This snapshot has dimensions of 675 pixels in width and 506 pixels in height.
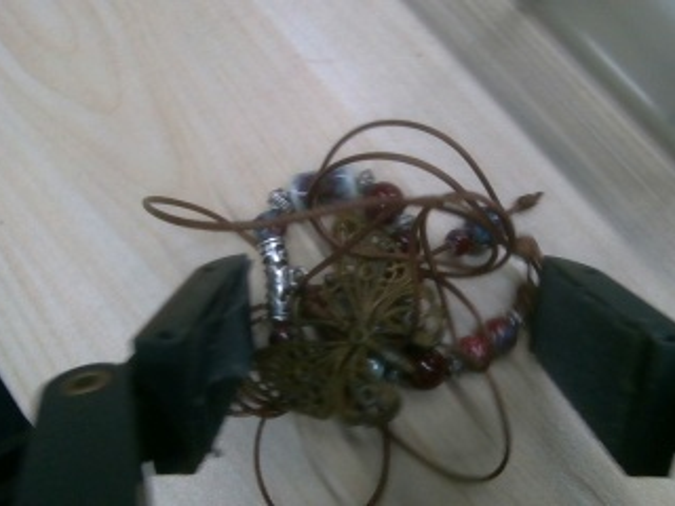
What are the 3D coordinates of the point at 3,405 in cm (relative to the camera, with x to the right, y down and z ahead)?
(-8.3, 3.8, 11.6)

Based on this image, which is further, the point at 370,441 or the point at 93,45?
the point at 93,45

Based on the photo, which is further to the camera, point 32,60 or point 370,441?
point 32,60

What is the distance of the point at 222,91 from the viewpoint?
4.79 inches

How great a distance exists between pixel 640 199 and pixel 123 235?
0.421 ft

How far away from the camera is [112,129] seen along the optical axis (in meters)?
0.123

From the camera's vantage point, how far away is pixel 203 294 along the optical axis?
0.253ft

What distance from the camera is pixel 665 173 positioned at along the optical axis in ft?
0.355

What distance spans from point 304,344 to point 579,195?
7.5 centimetres

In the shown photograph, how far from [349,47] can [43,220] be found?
0.092m

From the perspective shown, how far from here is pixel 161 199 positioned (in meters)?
0.119

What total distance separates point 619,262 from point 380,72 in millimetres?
75

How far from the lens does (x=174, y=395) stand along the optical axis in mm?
65

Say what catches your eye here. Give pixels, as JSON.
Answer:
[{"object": "beaded cord necklace", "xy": [378, 306]}]

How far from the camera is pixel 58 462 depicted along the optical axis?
0.051m

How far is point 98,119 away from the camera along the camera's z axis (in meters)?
0.124

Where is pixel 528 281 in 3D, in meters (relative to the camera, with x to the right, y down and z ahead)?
(0.045, 0.007, 0.107)

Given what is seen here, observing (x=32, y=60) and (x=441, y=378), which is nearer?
(x=441, y=378)
